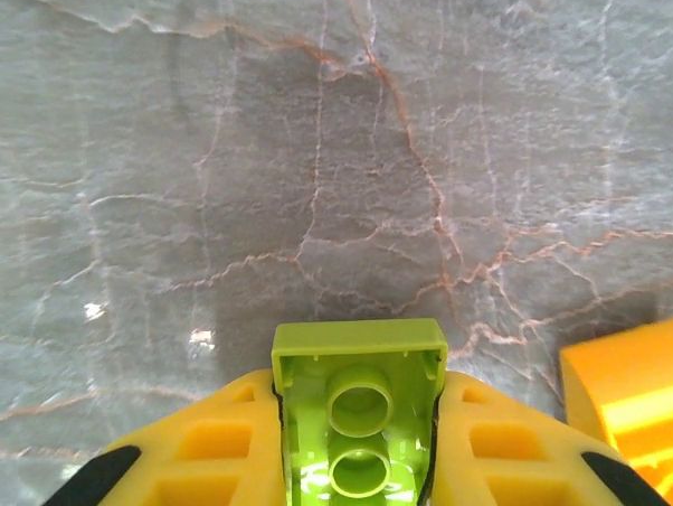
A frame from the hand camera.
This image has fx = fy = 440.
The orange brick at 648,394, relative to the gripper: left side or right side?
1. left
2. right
2
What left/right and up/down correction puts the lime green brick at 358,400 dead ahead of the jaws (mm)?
0 mm to the right; 8 mm up
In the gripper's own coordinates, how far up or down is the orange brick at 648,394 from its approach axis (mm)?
4 mm up
